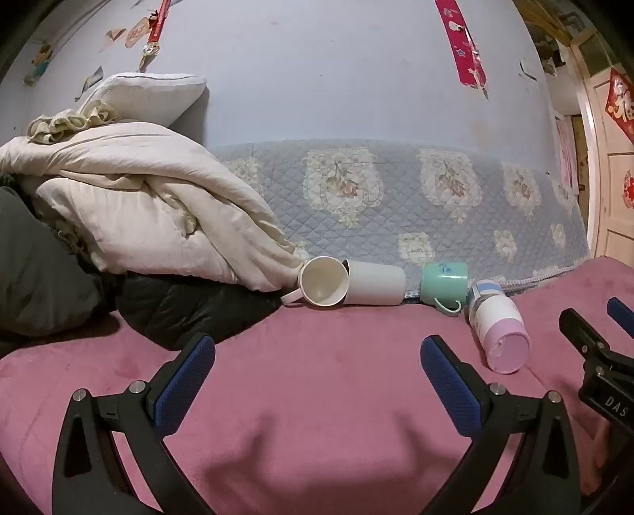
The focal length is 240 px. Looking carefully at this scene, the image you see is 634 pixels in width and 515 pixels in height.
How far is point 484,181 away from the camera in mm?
536

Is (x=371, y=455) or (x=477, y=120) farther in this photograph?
(x=477, y=120)

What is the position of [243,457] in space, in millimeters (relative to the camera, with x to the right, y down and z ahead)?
(-54, 145, 134)

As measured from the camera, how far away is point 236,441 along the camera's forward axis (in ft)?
0.486

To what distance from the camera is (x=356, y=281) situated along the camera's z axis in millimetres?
401

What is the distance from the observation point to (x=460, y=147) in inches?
23.63

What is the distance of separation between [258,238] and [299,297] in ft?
0.389

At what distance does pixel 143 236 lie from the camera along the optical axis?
0.797 feet

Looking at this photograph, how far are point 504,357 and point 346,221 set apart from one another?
1.429ft

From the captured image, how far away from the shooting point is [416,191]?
21.55 inches

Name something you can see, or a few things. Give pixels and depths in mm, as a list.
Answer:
- dark jacket (178, 309): 268 mm
- white mug (323, 281): 411 mm
- white cup (375, 285): 406 mm
- quilted blue cover (396, 197): 552 mm
- green cup (443, 287): 396 mm

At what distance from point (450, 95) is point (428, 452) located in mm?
884

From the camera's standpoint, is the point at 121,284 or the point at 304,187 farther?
the point at 304,187

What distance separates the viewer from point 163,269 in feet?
0.839

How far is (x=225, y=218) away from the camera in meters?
0.327

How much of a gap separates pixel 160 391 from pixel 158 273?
24.3 centimetres

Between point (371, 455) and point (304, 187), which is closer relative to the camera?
point (371, 455)

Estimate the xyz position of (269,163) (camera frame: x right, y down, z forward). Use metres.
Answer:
(-0.115, -0.253, 0.565)
